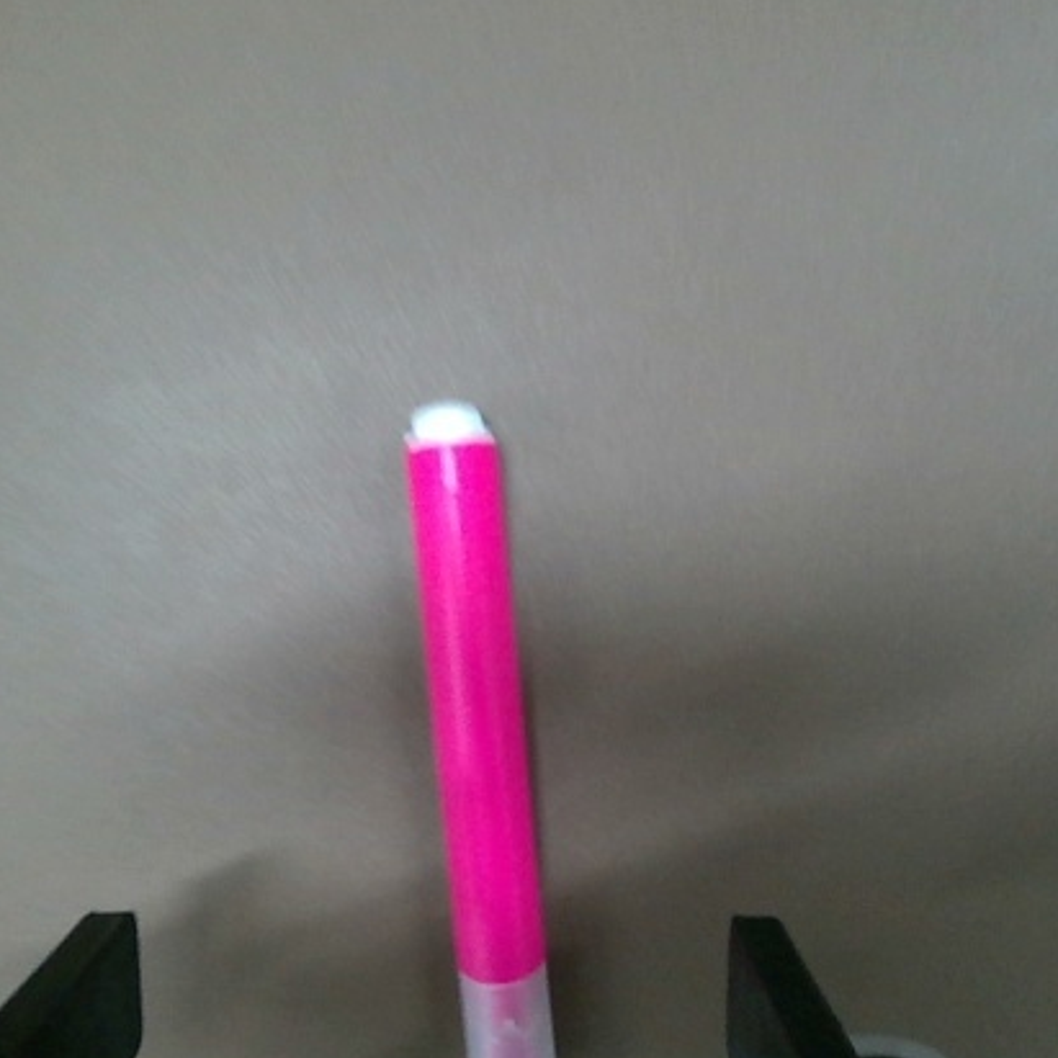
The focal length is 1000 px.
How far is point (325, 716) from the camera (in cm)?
16.7
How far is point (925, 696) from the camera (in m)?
0.17
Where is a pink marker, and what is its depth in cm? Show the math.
Location: (454, 467)
Opposite edges: (440, 790), (527, 782)
Size in the image = sqrt((527 - 440)^2 + (790 - 782)^2) = 87 px
Actual size: about 1.4 cm
Depth = focal length * actual size / size in the image = 1000 * 1.4 / 87 = 16.1 cm
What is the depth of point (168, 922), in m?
0.17
